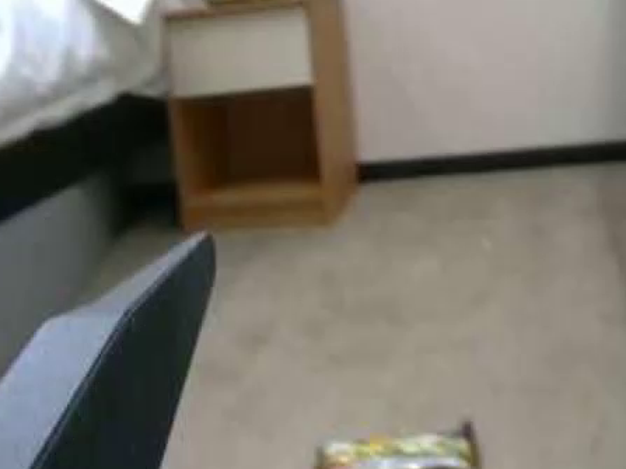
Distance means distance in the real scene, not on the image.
**Distance of the spot at [492, 51] relative to the spot at [490, 149]? No need to be exact.**
~0.2 meters

**Tell me the distance between the camera and the spot at [116, 111]. No need to be exact.**
~1.7 meters

**How far away from the viewer does the spot at [154, 80] sit? No need to be exact.**
~1.8 meters

**Measure the straight-line distance from the spot at [335, 11] to the spot at [404, 122]. No need to be exact.**
~0.3 meters

**Is the spot at [335, 11] nearer to the camera than the spot at [371, 462], or the other way round?**
The spot at [371, 462]

